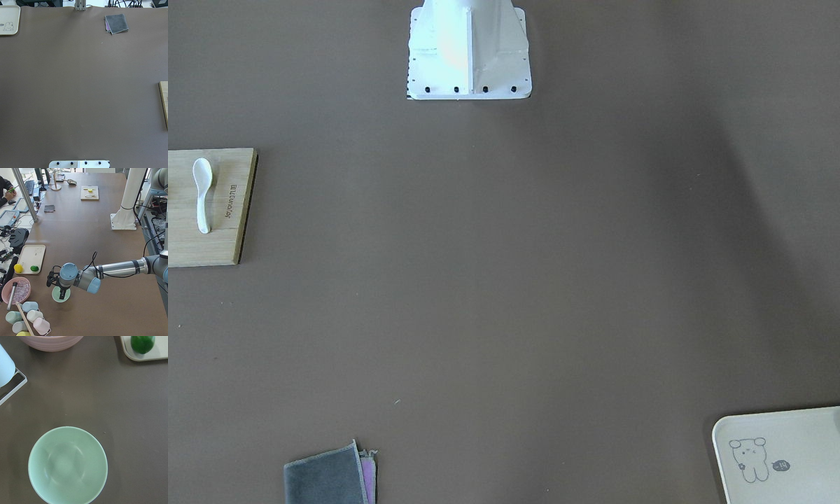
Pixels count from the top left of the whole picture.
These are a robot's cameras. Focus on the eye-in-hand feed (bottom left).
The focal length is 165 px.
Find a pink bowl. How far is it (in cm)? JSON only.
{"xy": [51, 340], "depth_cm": 30.4}
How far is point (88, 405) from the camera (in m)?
0.367
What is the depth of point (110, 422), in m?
0.360
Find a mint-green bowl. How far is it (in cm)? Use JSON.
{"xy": [67, 465], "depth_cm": 33.4}
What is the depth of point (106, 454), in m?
0.344
